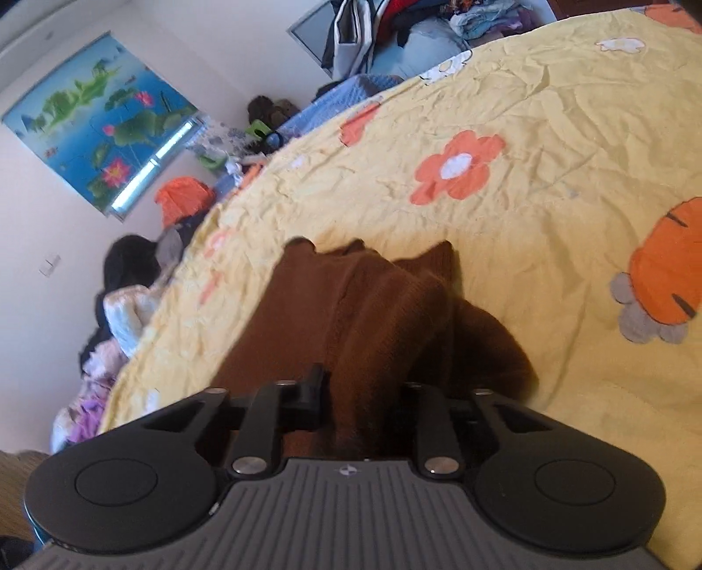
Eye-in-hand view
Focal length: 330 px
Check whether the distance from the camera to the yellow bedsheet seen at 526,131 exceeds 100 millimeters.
Yes.

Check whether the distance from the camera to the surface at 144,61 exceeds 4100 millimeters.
No.

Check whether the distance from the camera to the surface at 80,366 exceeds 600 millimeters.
Yes.

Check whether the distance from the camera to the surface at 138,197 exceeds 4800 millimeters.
No.

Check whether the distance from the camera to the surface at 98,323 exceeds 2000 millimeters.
No.

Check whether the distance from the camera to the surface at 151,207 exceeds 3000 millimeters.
No.

